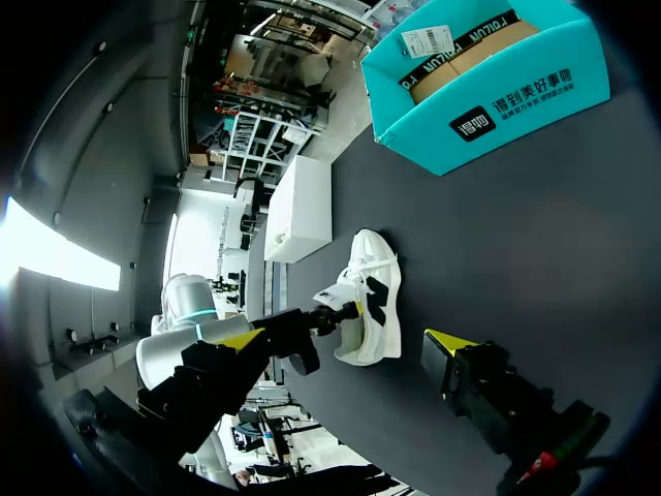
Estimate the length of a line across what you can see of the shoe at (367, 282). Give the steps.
Physical size ≈ 26.8 cm
Opposite edges: (367, 229), (367, 364)
Apparent size = 364 − 229 = 135 px
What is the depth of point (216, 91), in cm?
207.7
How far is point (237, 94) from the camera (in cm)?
224.5
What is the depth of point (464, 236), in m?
0.314
